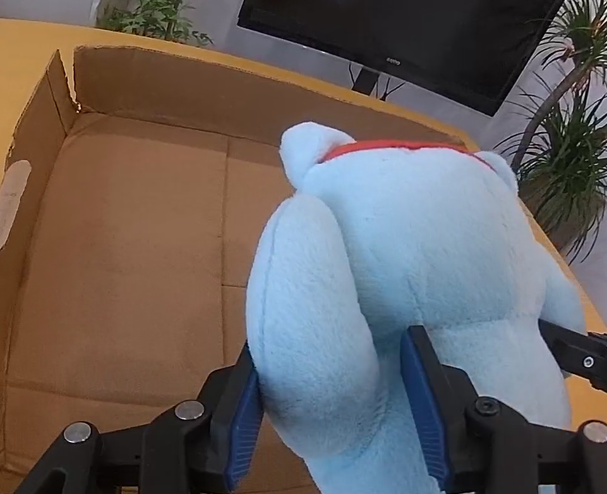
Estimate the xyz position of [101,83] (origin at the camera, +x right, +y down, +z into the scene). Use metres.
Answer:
(-0.192, -0.148, 0.304)

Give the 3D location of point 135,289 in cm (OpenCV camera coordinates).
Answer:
(-12.8, 3.3, 27.6)

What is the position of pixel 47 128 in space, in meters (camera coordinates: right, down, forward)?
(-0.214, -0.093, 0.260)

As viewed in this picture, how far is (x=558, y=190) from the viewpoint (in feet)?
4.253

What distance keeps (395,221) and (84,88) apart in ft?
1.089

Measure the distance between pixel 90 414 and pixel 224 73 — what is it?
11.92 inches

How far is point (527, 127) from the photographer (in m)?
1.549

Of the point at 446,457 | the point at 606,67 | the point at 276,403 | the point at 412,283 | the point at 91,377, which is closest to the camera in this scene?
the point at 446,457

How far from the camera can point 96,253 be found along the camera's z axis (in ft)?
0.899

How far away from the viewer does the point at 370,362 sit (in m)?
0.094

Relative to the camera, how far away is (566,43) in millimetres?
1141

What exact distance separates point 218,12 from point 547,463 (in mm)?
1491

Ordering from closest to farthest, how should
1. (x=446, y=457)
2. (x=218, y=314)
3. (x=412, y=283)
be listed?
(x=446, y=457) → (x=412, y=283) → (x=218, y=314)

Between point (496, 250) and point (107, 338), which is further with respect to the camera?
point (107, 338)

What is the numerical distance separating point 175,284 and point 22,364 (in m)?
0.138

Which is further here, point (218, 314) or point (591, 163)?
point (591, 163)

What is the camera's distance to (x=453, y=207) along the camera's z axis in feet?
0.379

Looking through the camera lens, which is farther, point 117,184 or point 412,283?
point 117,184

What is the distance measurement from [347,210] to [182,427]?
0.081 metres

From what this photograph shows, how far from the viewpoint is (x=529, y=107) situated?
149.2 centimetres

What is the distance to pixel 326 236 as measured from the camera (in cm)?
10.2

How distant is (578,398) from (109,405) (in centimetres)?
56.3

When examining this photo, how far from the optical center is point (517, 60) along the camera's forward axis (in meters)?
1.232
